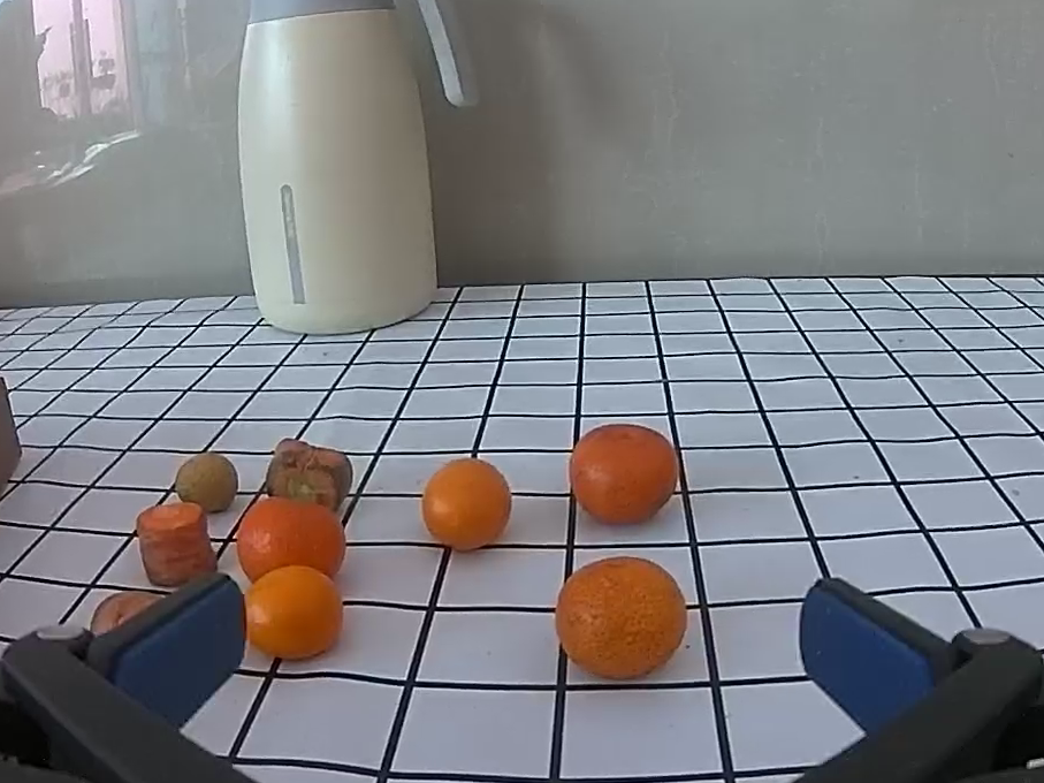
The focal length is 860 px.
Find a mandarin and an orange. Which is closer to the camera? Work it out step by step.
Mandarin: at (281, 532), depth ≈ 29.1 cm
Orange: at (619, 615), depth ≈ 24.4 cm
Comparison: 24.4 < 29.1
Closer to the camera: orange
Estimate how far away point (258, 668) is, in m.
0.266
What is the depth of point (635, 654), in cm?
24.4
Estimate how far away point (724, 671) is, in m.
0.256
